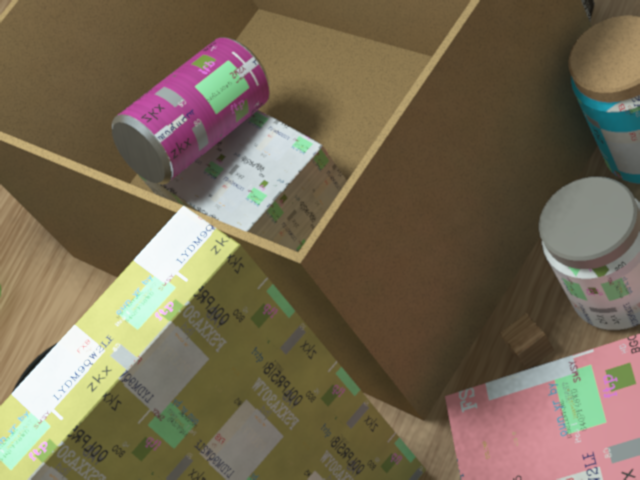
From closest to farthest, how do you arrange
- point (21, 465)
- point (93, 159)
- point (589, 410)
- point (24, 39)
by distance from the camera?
point (21, 465) < point (589, 410) < point (24, 39) < point (93, 159)

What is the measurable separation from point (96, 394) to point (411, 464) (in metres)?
0.302

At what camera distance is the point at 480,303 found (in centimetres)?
108.3

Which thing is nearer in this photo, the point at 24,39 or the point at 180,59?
the point at 24,39

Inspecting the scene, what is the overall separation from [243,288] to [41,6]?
0.456 m

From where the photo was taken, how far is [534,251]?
1.115 meters

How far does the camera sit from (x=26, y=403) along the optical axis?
825 millimetres

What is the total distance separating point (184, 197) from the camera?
1.204m

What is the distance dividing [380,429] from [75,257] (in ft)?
1.398

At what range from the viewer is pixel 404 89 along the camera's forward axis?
1.257 m

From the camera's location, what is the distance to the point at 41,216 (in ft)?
4.083

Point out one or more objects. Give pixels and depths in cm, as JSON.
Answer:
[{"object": "can", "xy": [191, 110], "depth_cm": 114.9}]

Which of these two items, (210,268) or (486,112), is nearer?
(210,268)

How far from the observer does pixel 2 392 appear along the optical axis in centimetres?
126.0

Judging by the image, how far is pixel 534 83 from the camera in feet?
3.444

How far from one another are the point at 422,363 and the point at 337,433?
11.3cm

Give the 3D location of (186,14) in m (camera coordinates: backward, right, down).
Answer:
(-1.323, -0.120, -0.202)

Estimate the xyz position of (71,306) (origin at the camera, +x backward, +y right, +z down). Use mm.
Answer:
(-1283, -216, 58)
